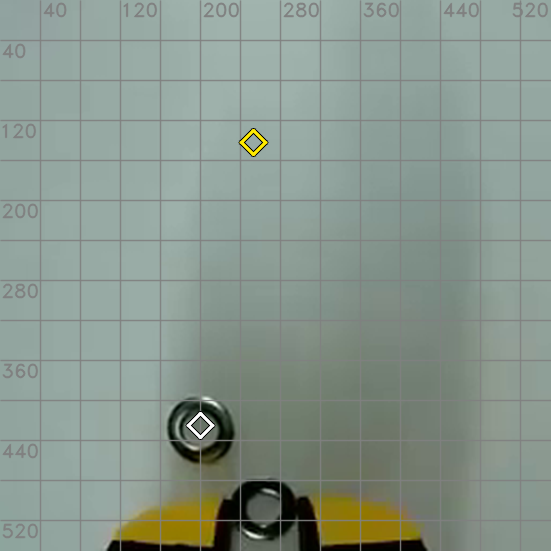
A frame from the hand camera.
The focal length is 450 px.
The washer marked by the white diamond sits 13cm from the camera.
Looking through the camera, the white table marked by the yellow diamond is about 15cm away.
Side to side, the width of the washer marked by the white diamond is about 2cm.
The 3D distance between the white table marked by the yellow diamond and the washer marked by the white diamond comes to 9cm.
